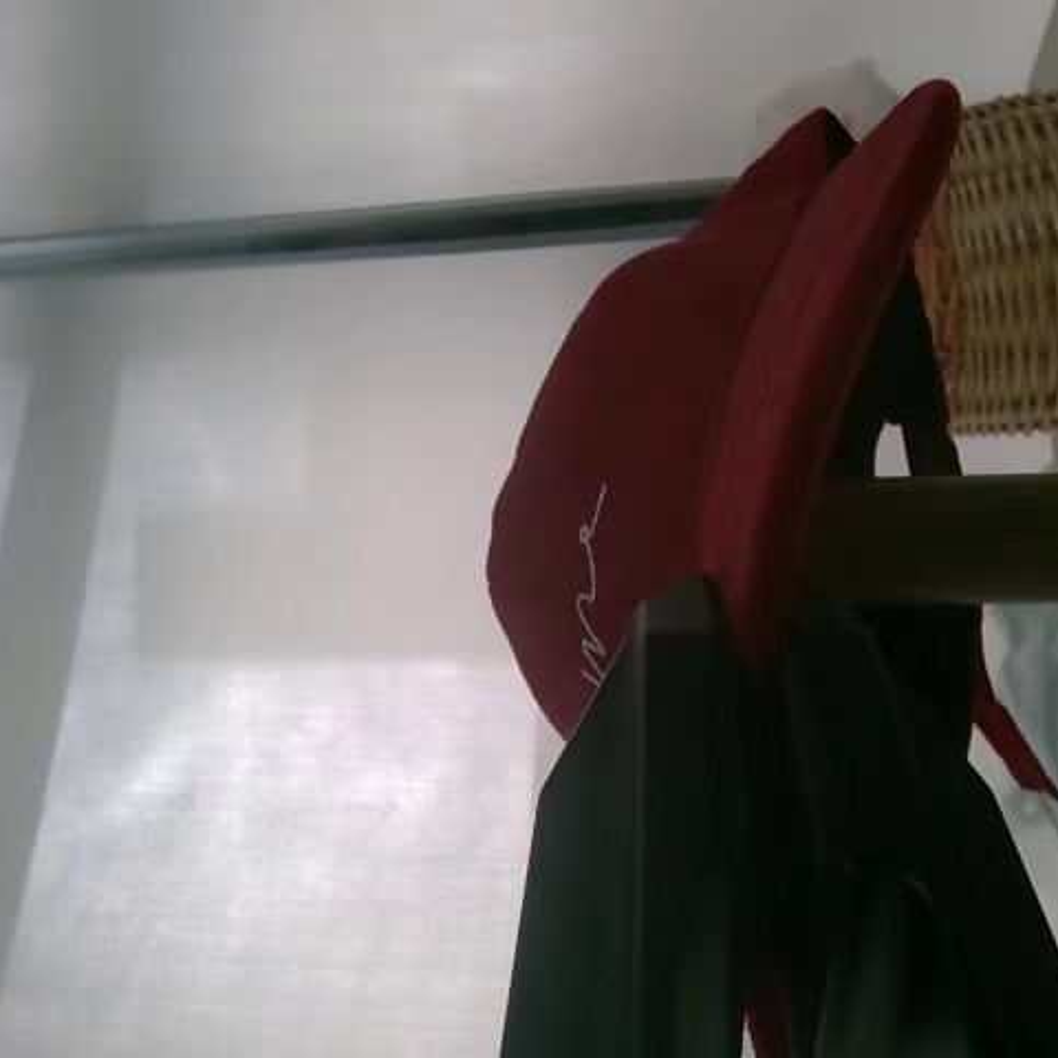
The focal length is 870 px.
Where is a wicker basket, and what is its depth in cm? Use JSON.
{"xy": [1019, 254], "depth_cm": 46.7}
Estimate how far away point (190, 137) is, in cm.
83.0
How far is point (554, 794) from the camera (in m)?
0.069
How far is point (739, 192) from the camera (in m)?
0.202
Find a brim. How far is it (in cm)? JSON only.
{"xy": [838, 270], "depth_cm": 9.2}
